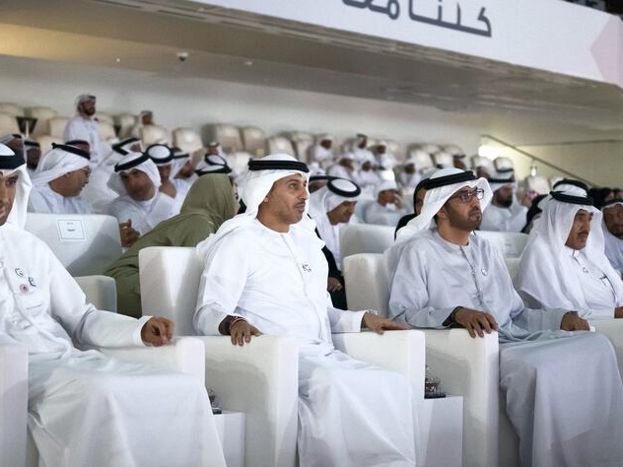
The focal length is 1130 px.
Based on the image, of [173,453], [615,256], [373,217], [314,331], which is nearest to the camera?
[173,453]

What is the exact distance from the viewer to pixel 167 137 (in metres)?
13.0

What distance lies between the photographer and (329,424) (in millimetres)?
3550

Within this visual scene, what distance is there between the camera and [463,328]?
4.10 metres

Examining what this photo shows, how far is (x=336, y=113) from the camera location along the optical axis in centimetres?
1656

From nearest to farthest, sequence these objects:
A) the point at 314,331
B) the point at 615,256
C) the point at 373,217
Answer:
the point at 314,331 < the point at 615,256 < the point at 373,217

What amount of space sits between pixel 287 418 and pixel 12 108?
9810mm

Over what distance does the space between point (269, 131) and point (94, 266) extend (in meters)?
11.1

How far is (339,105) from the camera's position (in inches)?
653

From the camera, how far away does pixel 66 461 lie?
9.59 feet

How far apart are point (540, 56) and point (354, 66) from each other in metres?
2.09

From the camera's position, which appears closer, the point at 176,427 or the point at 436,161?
the point at 176,427

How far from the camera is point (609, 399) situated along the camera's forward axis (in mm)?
4261

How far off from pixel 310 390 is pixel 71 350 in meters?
0.75

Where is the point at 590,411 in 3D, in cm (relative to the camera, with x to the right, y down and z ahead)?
(104, 66, 421)

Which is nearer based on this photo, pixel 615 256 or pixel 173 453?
pixel 173 453

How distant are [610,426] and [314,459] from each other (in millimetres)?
1307

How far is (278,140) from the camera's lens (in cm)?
1462

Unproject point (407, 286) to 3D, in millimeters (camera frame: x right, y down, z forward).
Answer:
(372, 204, 4392)

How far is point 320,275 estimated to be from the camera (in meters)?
4.13

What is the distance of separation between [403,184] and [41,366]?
12312 millimetres

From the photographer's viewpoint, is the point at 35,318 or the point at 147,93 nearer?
the point at 35,318

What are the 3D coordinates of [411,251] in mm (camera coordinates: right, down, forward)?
(395, 72, 4474)
